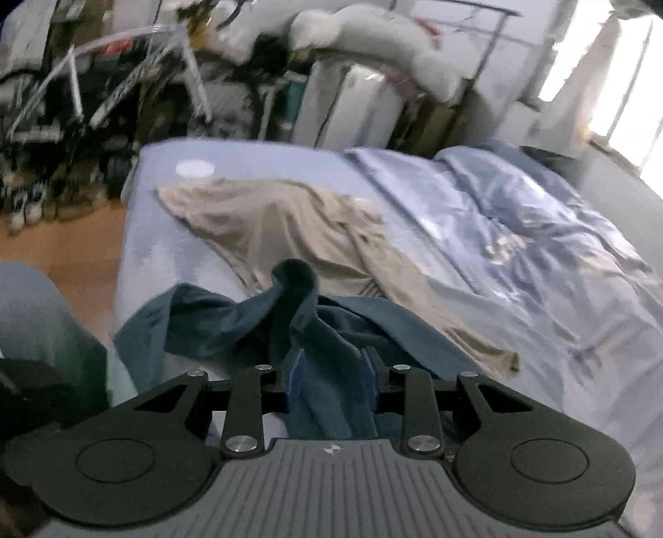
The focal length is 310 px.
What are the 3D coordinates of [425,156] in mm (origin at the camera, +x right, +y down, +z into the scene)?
(468, -612, 1396)

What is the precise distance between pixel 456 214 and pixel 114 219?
1.289 m

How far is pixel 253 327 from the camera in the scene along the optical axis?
313 millimetres

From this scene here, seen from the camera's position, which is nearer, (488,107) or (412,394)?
(412,394)

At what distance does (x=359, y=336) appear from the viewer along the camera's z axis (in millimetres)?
336

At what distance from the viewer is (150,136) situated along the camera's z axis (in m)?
1.217

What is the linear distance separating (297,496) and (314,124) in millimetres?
1365

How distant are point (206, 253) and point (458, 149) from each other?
105.9cm

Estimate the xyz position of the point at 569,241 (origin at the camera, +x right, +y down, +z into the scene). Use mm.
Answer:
(679, -112, 687)

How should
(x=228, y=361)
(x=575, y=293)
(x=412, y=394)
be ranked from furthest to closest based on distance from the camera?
(x=575, y=293) > (x=228, y=361) > (x=412, y=394)

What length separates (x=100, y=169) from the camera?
42.17 inches

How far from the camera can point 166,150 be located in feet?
2.127

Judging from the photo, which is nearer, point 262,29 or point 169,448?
point 169,448

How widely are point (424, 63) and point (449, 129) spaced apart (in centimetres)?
42.6

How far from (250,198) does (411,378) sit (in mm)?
446

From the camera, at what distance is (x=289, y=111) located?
148.0 cm

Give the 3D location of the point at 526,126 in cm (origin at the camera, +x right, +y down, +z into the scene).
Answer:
(92.1, -72.2, 111.0)

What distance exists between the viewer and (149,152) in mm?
629

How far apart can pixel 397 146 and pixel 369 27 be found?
590mm

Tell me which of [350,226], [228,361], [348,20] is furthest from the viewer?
[348,20]

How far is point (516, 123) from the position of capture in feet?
3.787

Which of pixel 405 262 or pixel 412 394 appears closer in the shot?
pixel 412 394

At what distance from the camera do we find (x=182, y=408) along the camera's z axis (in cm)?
6.3
